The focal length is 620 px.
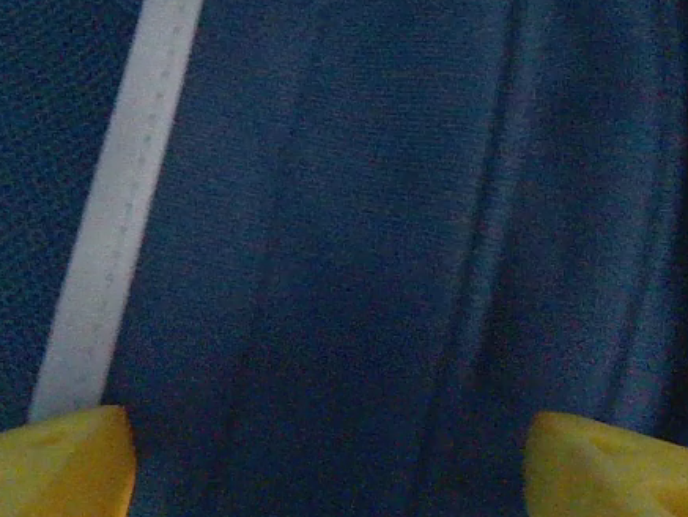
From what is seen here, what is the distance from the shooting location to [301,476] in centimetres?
9.8

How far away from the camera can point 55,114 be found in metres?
0.098

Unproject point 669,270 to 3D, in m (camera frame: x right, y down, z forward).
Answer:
(0.055, 0.002, 0.105)

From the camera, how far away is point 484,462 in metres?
0.102

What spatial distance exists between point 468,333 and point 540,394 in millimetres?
17

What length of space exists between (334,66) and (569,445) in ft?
0.212

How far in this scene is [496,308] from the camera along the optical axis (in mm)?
100

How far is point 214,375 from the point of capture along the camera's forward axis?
9.6 centimetres

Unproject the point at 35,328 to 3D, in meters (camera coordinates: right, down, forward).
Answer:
(-0.049, 0.011, 0.096)

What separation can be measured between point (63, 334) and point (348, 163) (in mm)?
52

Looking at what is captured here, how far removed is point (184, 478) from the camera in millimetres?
96

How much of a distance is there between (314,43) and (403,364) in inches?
2.09

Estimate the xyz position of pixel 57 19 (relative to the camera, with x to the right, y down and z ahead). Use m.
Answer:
(-0.048, -0.040, 0.098)

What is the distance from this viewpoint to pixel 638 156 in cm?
10.2

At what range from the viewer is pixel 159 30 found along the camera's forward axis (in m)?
0.095

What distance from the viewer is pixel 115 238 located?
0.095 meters

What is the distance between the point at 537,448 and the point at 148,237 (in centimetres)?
6.6
